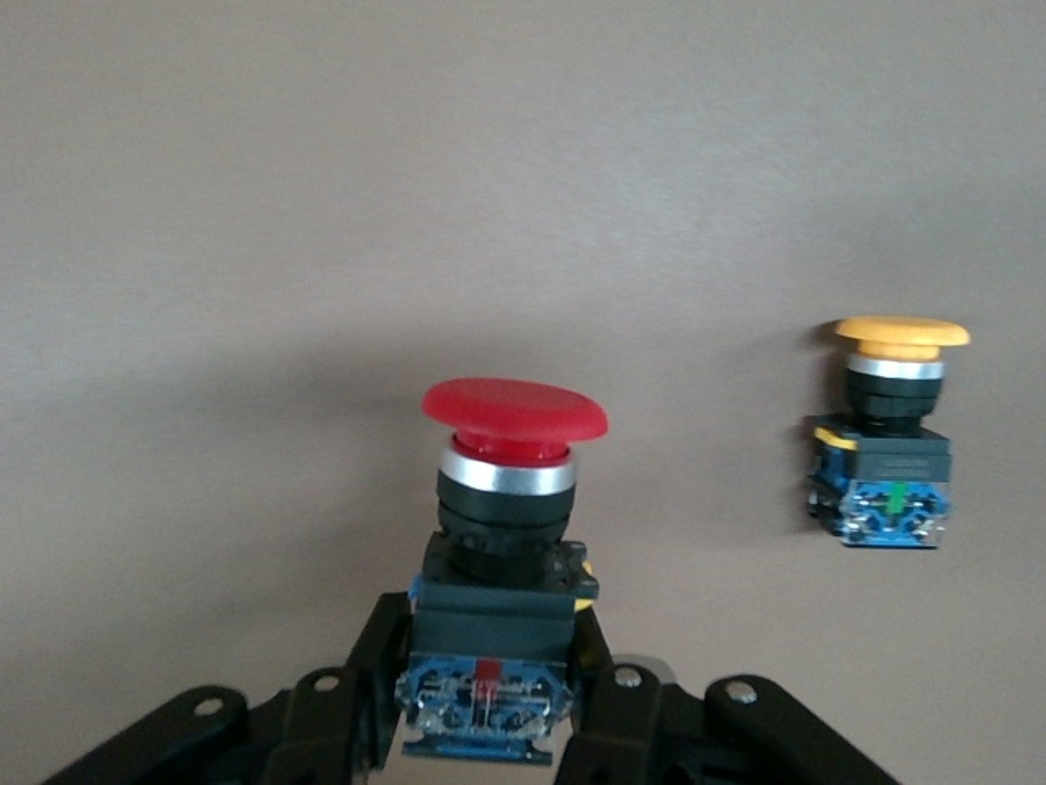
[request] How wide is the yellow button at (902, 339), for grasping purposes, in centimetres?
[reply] 1.4
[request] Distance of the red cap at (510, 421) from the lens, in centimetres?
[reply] 11.9
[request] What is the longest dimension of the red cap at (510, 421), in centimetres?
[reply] 3.5
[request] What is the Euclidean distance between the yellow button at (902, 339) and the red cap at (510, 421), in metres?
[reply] 0.150
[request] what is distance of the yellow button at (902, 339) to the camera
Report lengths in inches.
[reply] 7.9
